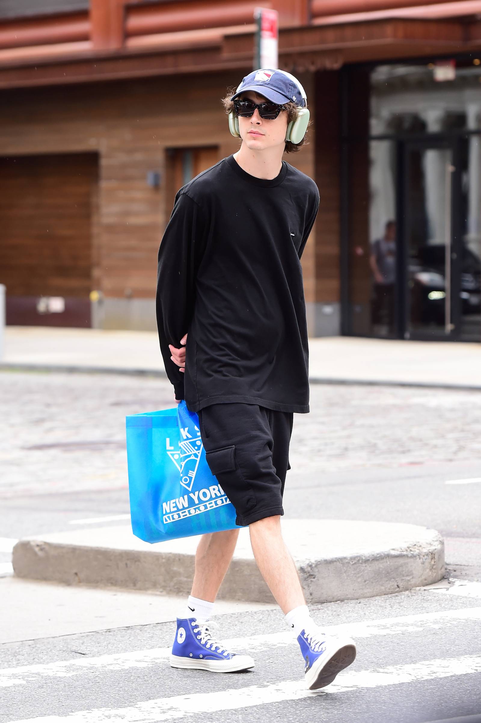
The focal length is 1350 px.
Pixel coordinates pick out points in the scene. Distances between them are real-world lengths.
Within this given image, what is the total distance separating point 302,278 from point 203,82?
738 inches

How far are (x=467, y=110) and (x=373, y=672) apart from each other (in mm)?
16388

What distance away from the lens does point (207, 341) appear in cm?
451

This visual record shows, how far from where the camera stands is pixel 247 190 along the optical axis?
4531 millimetres

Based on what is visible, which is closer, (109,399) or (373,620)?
(373,620)

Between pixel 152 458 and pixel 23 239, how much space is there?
22219 mm

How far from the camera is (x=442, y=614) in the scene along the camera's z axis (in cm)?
545

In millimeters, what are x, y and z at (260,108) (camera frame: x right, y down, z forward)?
(68, -849, 4531)

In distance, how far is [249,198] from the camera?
453 centimetres

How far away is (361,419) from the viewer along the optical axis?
12.8 m

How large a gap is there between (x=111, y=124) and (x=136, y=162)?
0.88 metres

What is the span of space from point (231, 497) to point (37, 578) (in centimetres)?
232

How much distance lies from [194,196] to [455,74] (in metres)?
16.4

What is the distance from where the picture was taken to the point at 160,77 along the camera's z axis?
921 inches

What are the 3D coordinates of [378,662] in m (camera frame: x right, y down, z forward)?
(0.49, 1.06, 4.74)

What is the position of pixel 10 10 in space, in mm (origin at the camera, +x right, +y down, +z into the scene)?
(-4334, -6612, 25438)

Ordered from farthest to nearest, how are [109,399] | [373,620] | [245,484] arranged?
[109,399] → [373,620] → [245,484]

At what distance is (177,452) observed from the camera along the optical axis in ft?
15.3

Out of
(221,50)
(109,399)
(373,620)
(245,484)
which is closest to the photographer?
(245,484)

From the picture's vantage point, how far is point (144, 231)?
23875 mm

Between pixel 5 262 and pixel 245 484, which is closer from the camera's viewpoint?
pixel 245 484

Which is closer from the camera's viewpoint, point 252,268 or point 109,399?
point 252,268

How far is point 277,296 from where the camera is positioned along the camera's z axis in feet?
15.0
